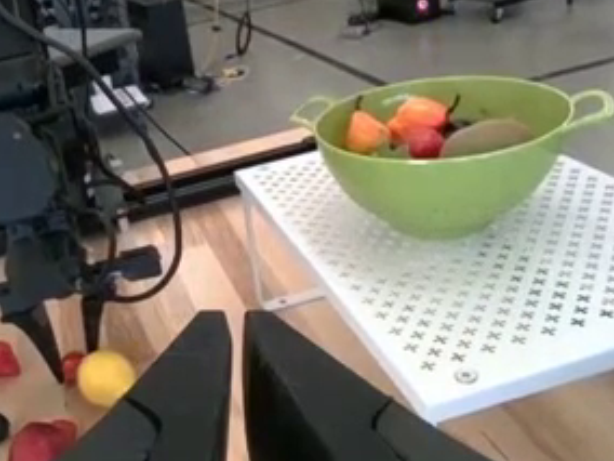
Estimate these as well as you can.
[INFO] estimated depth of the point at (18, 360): 0.619 metres
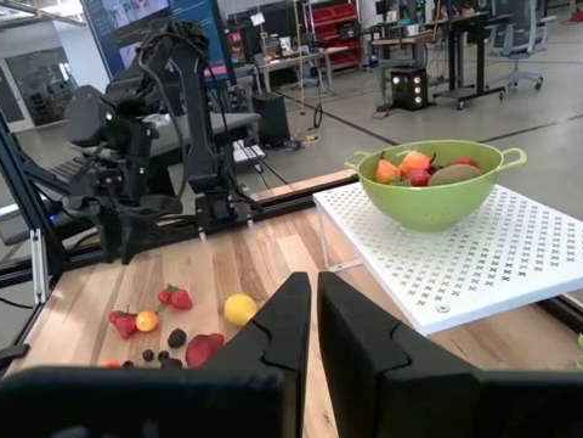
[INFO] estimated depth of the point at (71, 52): 4.194 metres
